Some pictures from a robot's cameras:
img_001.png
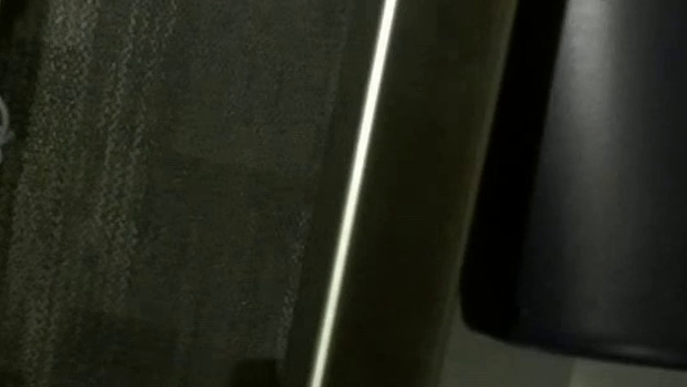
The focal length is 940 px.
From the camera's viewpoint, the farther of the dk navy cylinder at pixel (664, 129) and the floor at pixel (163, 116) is the floor.
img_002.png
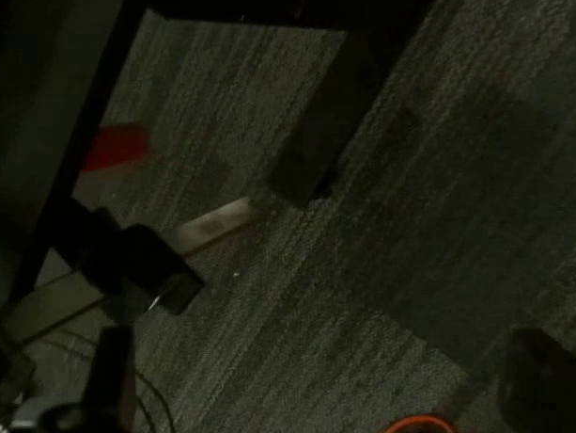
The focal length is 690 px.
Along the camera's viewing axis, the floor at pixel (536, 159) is 96.6 centimeters out.
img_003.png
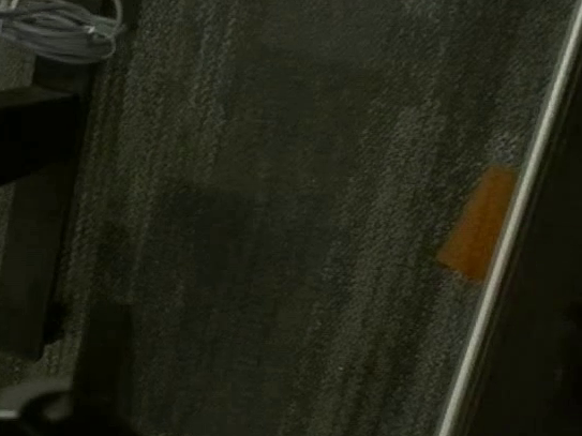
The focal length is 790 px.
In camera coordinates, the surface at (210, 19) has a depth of 94.2 centimeters.
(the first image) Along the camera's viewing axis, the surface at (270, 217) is 101.9 centimeters out.
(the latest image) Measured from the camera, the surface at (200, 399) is 105.1 centimeters away.
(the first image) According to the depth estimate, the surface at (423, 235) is 13.6 centimeters from the camera.
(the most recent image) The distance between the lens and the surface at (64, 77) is 89.3 centimeters.
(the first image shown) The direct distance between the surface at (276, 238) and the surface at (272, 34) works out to 21.7 centimeters.
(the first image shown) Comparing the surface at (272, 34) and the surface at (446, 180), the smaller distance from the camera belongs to the surface at (446, 180).
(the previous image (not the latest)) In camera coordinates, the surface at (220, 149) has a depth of 112.0 centimeters.
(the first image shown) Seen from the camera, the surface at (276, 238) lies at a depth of 102.1 centimeters.
